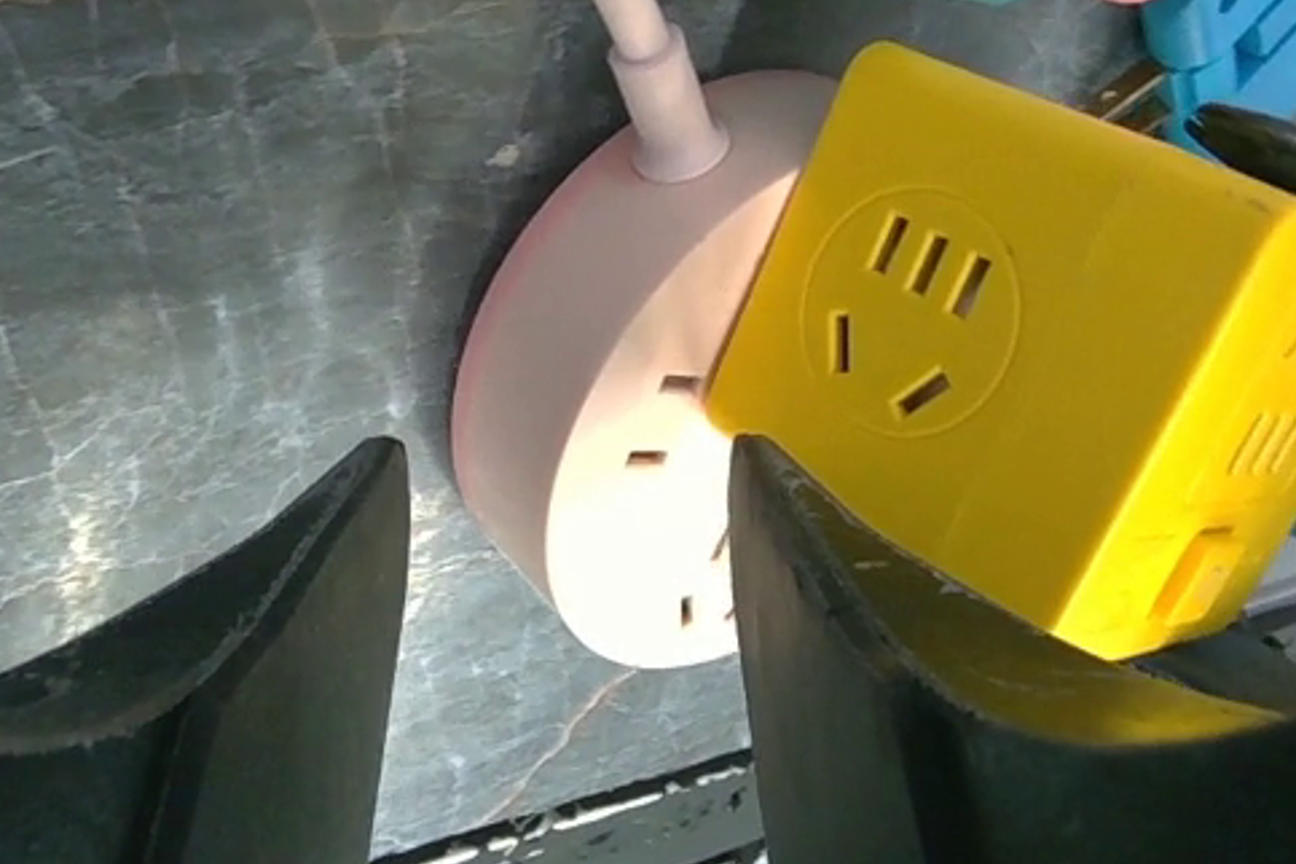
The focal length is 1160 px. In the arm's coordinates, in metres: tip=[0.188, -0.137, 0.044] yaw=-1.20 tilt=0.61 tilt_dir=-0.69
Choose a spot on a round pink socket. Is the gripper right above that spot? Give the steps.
Round pink socket: pixel (588, 449)
Spot straight below the gripper: (466, 356)
Offset right in the picture ≈ 0.007 m
Offset up in the picture ≈ -0.006 m
Picture right, in the arm's axes = (cos(yaw), sin(yaw)) = (cos(-1.20), sin(-1.20)) = (0.362, -0.932)
Picture up, in the arm's axes = (-sin(yaw), cos(yaw)) = (0.932, 0.362)
Move = offset right × picture right + offset up × picture up = 0.007 × (0.362, -0.932) + (-0.006) × (0.932, 0.362) = (-0.003, -0.009) m
Goal = tip + move = (0.188, -0.137) + (-0.003, -0.009) = (0.185, -0.146) m
Distance to move = √((-0.003)² + (-0.009)²) = 0.009 m
Lined up (within 0.02 m)? 0.009 < 0.02, so yes
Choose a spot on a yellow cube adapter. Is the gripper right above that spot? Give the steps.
Yellow cube adapter: pixel (1061, 347)
Spot straight below the gripper: (466, 356)
Offset right in the picture ≈ 0.042 m
Offset up in the picture ≈ 0.025 m
Picture right, in the arm's axes = (cos(yaw), sin(yaw)) = (cos(-1.20), sin(-1.20)) = (0.362, -0.932)
Picture up, in the arm's axes = (-sin(yaw), cos(yaw)) = (0.932, 0.362)
Move = offset right × picture right + offset up × picture up = 0.042 × (0.362, -0.932) + 0.025 × (0.932, 0.362) = (0.039, -0.030) m
Goal = tip + move = (0.188, -0.137) + (0.039, -0.030) = (0.227, -0.167) m
Distance to move = √(0.039² + (-0.030)²) = 0.049 m
Lined up (within 0.02 m)? 0.049 ≥ 0.02, so no
